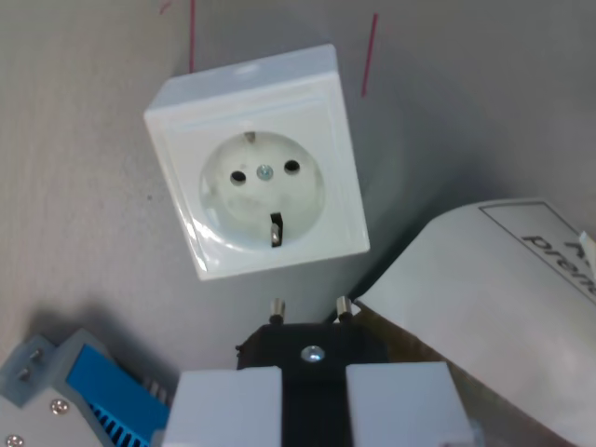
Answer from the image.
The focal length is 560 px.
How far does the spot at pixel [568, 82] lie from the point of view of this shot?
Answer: Its depth is about 21.4 cm.
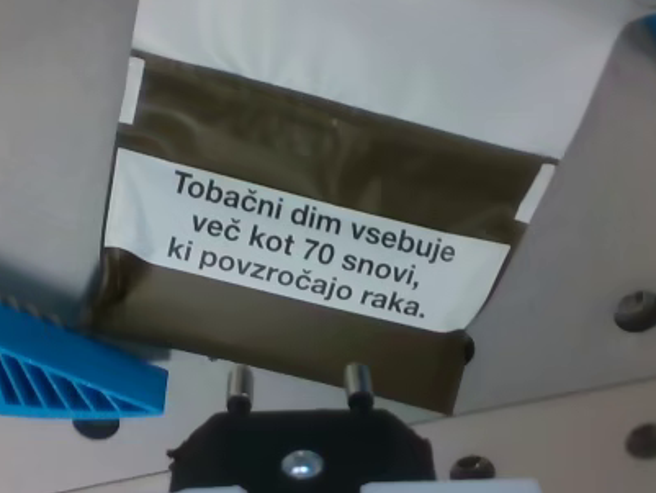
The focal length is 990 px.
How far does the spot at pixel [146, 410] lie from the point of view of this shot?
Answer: Its depth is about 34.9 cm.
